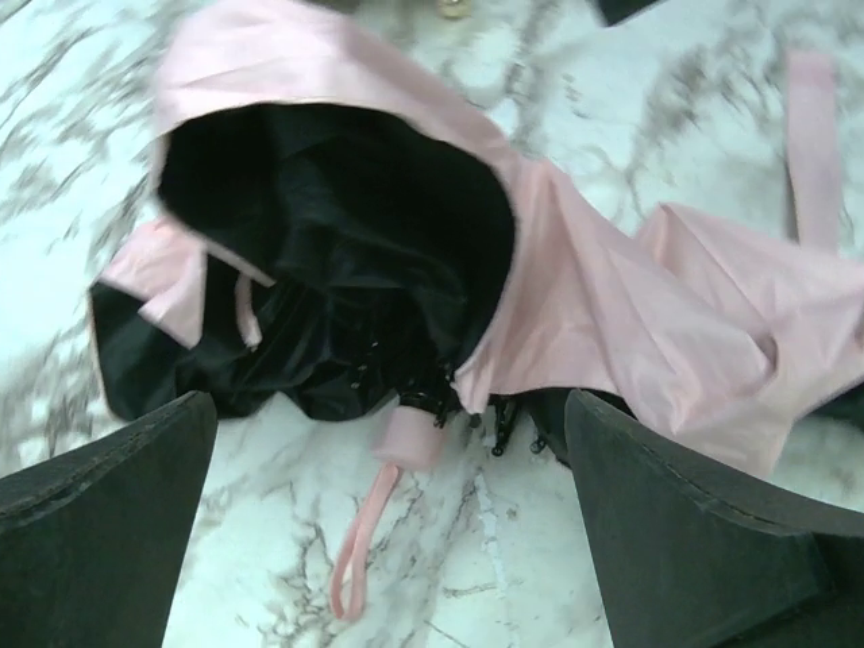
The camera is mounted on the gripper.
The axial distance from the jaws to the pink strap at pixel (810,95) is 28.8 cm.
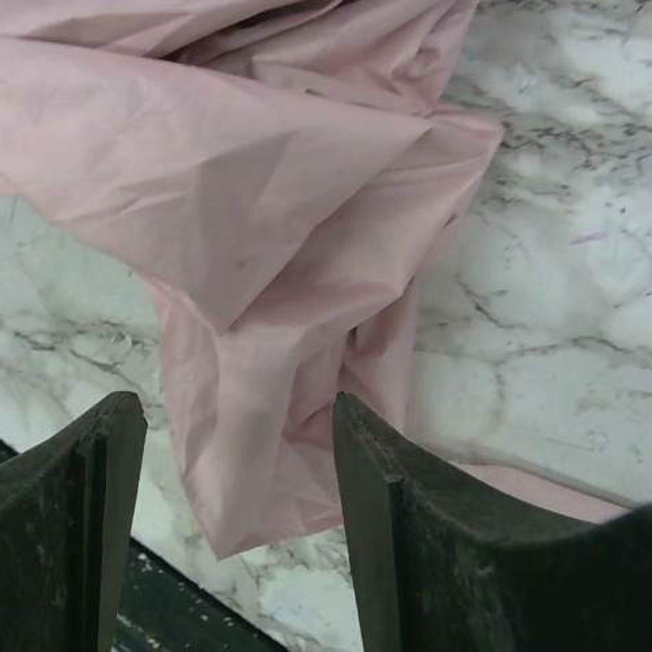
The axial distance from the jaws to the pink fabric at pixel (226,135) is 4.8 cm.
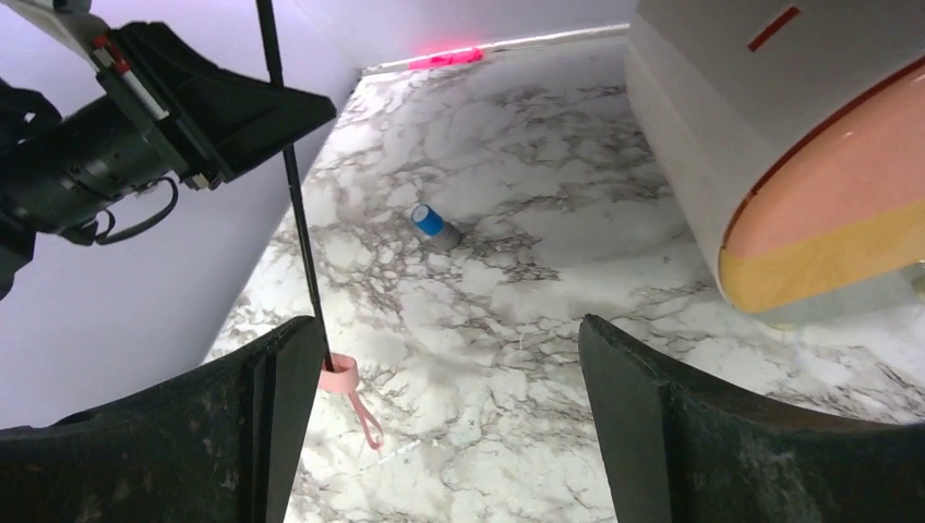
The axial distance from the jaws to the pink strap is 10.5 cm.
